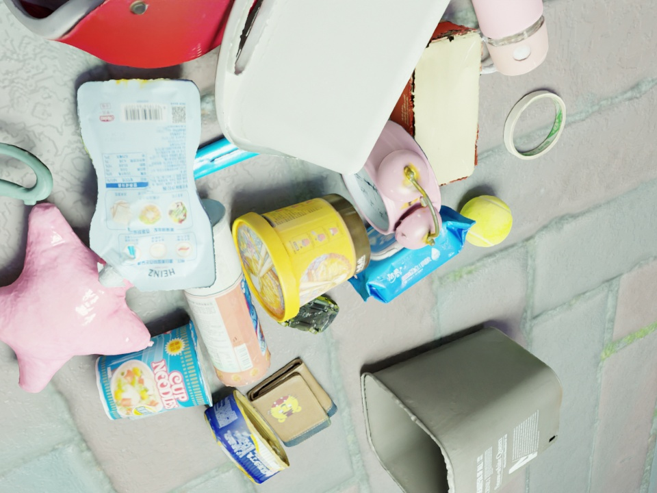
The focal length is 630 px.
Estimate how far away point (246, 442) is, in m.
0.783
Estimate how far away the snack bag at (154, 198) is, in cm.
56.7
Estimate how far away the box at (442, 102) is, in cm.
67.3
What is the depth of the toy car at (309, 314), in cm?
76.6
